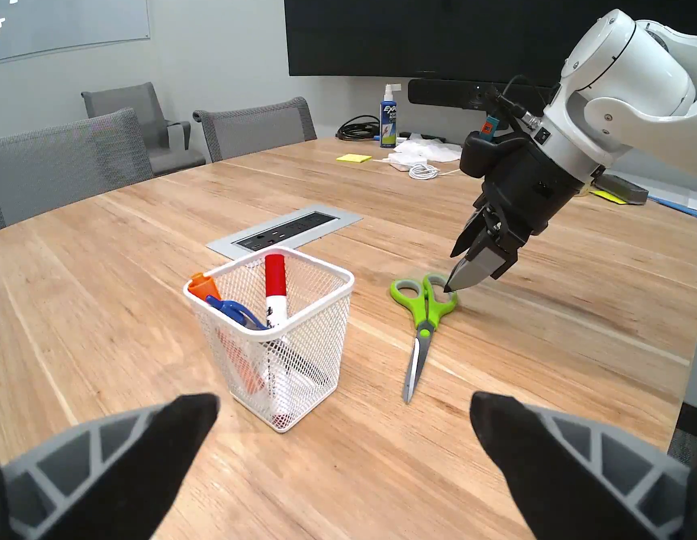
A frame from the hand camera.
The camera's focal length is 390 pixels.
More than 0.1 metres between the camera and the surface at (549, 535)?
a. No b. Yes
a
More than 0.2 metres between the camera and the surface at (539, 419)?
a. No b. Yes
a
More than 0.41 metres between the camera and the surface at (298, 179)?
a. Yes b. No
a
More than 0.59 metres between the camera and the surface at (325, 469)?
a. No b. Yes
a
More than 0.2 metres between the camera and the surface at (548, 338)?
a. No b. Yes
b
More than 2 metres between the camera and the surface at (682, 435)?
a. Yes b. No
b
